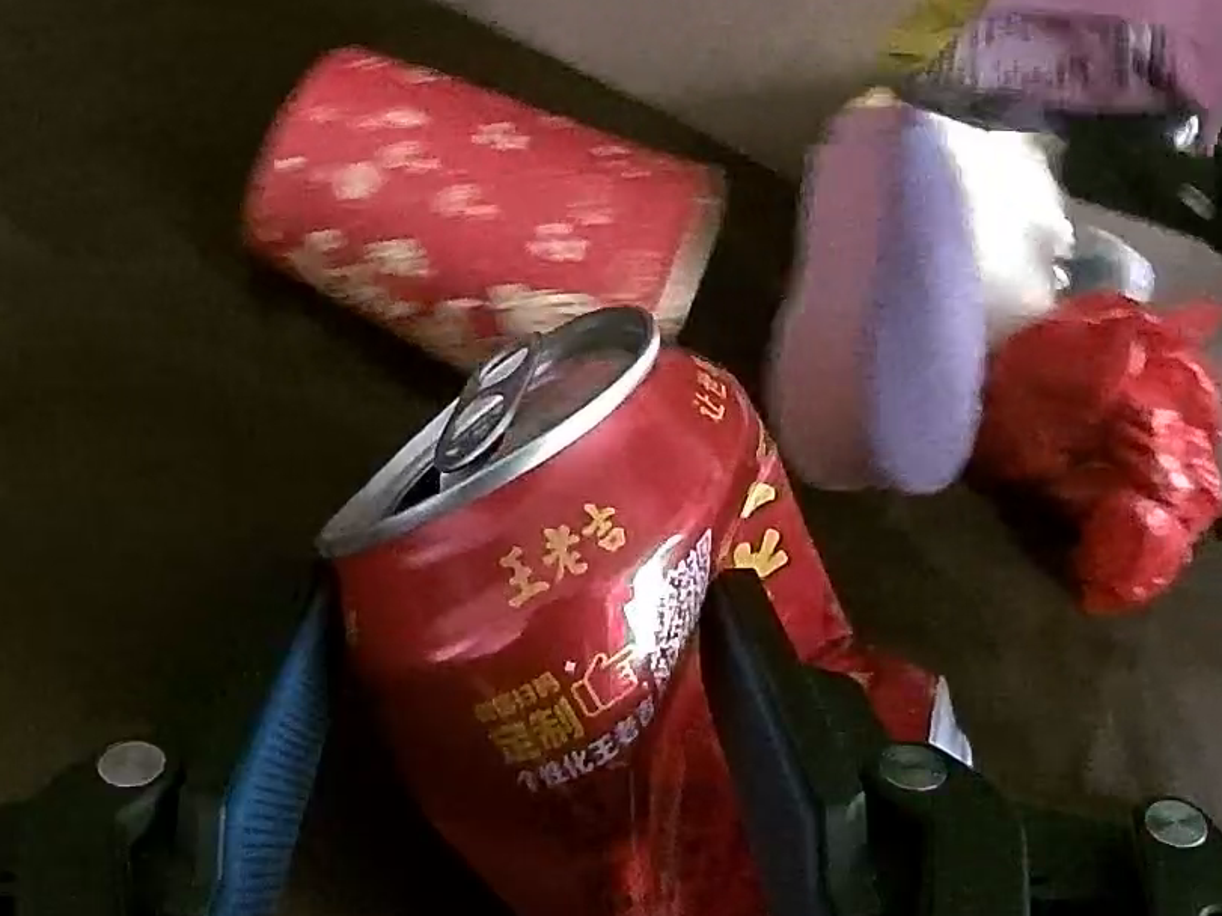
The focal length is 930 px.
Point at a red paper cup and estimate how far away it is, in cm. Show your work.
Pixel: (472, 216)
Edge pixels: (257, 154), (689, 306)
Size in the image = sqrt((689 - 257)**2 + (306 - 154)**2) = 458 px
True size ~ 8.4 cm
Depth = focal length * true size / size in the image = 930 * 8.4 / 458 = 17.1 cm
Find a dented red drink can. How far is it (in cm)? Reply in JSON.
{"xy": [592, 622], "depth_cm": 9.2}
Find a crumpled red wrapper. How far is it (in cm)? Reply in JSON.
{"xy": [1120, 442], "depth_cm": 25.5}
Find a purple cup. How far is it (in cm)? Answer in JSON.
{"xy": [879, 306], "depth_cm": 22.0}
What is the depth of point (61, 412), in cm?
15.8
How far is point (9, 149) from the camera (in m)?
0.189
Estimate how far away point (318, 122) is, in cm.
16.8
